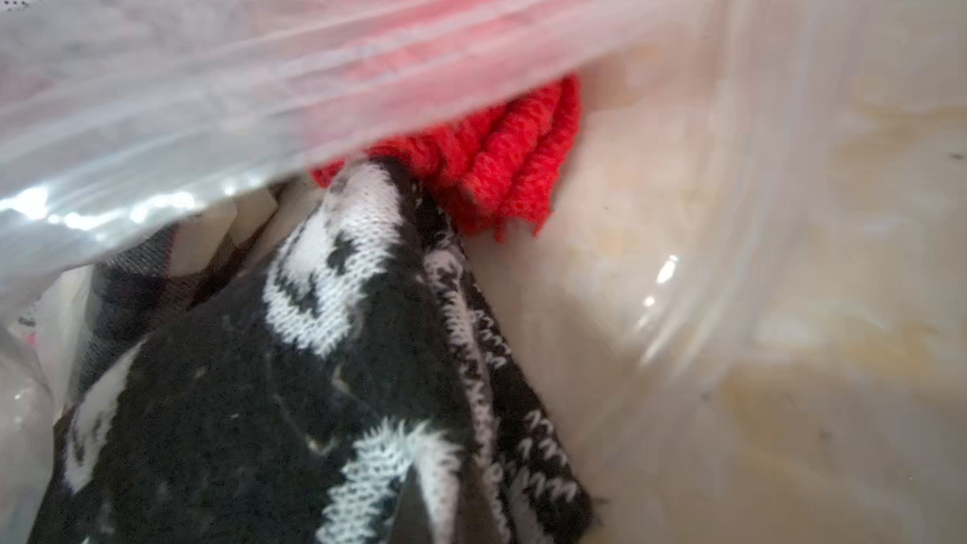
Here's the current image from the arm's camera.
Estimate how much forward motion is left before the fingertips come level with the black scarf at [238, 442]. 2.0 centimeters
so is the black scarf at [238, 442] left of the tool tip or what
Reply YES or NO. YES
